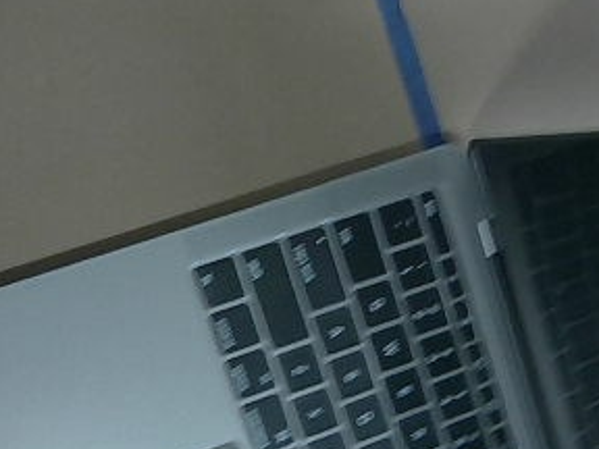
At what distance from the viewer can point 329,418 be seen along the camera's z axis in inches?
14.92

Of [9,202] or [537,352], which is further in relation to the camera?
[537,352]

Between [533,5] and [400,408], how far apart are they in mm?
170

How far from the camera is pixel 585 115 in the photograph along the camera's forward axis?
15.22 inches

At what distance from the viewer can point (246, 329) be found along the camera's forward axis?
372mm

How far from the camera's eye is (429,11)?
374 mm

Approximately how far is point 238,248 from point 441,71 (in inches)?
4.14

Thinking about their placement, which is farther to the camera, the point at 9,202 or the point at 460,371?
the point at 460,371

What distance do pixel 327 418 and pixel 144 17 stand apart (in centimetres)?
16.7

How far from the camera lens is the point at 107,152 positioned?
1.190 ft

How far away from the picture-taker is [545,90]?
0.38 m

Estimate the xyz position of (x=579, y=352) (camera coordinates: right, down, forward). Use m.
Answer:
(0.114, 0.053, 0.388)

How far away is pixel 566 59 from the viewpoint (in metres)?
0.38

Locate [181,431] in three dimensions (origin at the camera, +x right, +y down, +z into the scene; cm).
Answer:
(-4.4, 7.8, 37.3)

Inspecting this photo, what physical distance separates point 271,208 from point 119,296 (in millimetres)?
64

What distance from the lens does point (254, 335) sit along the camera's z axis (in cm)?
37.2

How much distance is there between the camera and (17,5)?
0.35 m

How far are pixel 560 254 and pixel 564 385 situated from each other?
55 millimetres

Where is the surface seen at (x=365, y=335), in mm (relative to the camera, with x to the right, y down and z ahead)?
(26, 44, 378)

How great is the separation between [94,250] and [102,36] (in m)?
0.08
